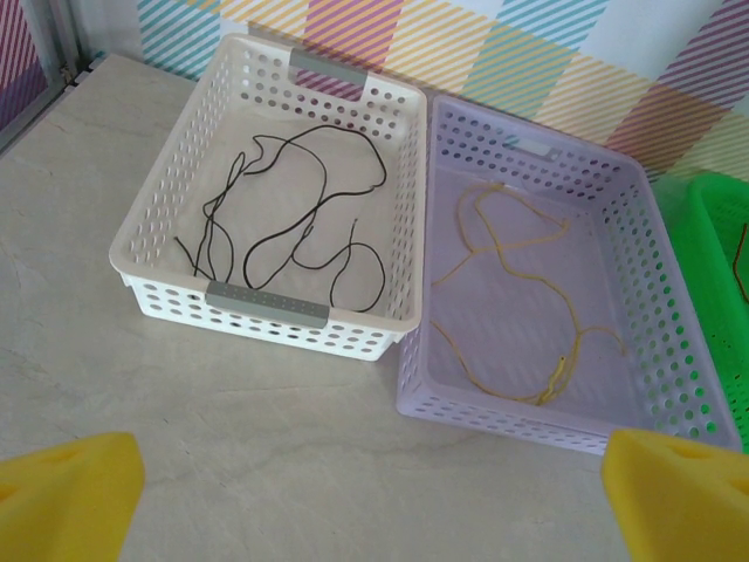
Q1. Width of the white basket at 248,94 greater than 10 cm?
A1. Yes

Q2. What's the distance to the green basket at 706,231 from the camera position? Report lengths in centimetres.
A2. 45.2

